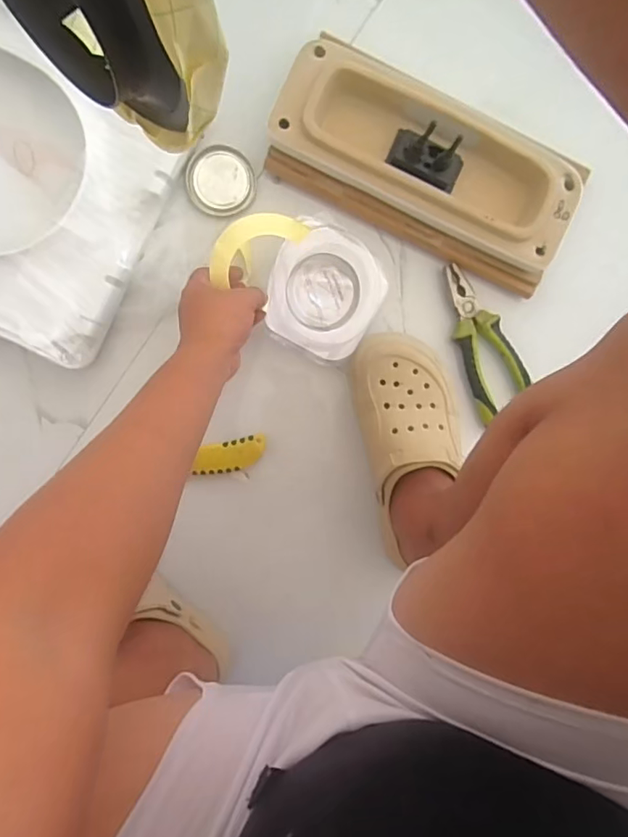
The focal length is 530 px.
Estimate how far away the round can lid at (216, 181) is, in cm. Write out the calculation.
Edge pixels: (221, 145), (221, 218)
Actual size: about 8.4 cm
Size in pixels = 218 - 145 = 73 px
Distance from the camera = focal length * actual size / size in pixels = 530 * 8.4 / 73 = 61.0 cm
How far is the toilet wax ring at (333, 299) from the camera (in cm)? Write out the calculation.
Edge pixels: (351, 236), (290, 343)
Actual size: about 14.1 cm
Size in pixels = sqrt((351 - 290)^2 + (343 - 236)^2) = 123 px
Distance from the camera = focal length * actual size / size in pixels = 530 * 14.1 / 123 = 60.8 cm
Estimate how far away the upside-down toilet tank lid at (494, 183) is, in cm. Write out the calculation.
Edge pixels: (279, 94), (563, 236)
Actual size: about 35.3 cm
Size in pixels = sqrt((563 - 279)^2 + (236 - 94)^2) = 318 px
Distance from the camera = focal length * actual size / size in pixels = 530 * 35.3 / 318 = 58.8 cm
